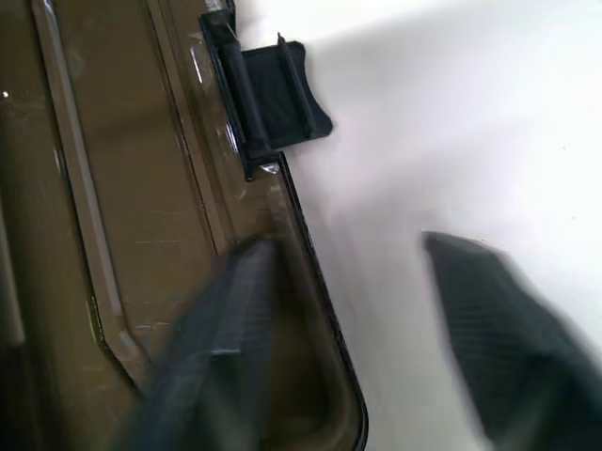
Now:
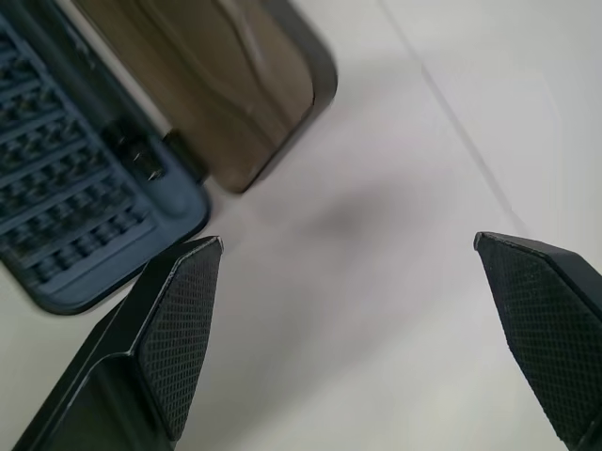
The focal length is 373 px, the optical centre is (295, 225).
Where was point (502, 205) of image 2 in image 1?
out of view
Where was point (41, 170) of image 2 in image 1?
out of view
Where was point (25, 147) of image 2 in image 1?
out of view
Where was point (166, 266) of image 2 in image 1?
on the gripper
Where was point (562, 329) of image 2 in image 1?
on the gripper
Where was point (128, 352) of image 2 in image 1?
on the gripper
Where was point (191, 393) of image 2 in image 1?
on the gripper
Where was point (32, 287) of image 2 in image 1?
out of view
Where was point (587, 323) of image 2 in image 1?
on the gripper
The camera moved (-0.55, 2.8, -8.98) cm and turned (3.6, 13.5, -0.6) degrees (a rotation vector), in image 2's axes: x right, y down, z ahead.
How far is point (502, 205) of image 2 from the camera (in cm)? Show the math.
In image 1: out of view, so can't triangulate
Depth ≈ 26.0 cm
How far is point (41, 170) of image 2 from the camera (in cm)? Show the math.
In image 1: out of view, so can't triangulate
Depth ≈ 15.7 cm
